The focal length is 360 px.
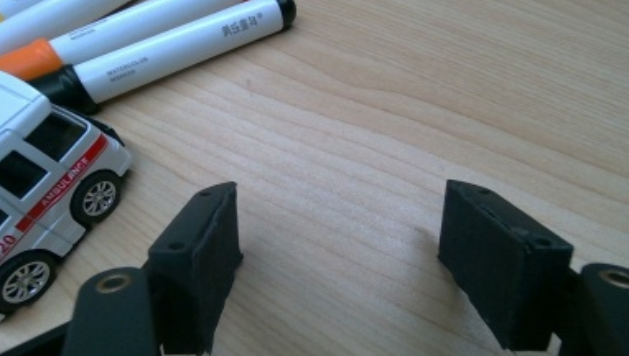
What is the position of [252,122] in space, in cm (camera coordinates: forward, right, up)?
(13.3, -2.3, 2.1)

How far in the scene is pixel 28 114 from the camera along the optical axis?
0.085 metres

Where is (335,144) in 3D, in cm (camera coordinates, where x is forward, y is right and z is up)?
(12.8, 0.7, 1.2)

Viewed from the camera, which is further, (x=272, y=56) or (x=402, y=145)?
(x=272, y=56)

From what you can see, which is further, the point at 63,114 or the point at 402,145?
the point at 402,145

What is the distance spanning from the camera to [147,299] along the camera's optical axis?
0.054 metres

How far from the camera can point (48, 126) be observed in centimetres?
9.4

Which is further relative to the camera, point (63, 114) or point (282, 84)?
point (282, 84)

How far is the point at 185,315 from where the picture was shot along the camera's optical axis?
0.207 feet

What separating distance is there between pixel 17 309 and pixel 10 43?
105 millimetres

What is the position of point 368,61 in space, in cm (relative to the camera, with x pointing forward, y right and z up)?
(15.1, 2.2, 4.9)

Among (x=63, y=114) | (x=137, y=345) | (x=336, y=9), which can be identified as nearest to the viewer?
(x=137, y=345)

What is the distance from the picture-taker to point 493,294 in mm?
70

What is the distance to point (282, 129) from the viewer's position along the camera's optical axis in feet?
0.433

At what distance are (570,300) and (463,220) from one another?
0.025 meters

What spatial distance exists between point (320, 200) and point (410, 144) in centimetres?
4.0

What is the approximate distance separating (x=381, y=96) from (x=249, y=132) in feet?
0.174

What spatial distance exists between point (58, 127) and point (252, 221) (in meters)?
0.060

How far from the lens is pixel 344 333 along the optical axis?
0.313 ft

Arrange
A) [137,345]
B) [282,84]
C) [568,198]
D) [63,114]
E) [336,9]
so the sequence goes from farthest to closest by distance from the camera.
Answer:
[336,9]
[282,84]
[568,198]
[63,114]
[137,345]

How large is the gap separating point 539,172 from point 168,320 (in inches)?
4.81

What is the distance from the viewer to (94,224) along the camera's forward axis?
0.112m

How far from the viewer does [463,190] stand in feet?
0.274
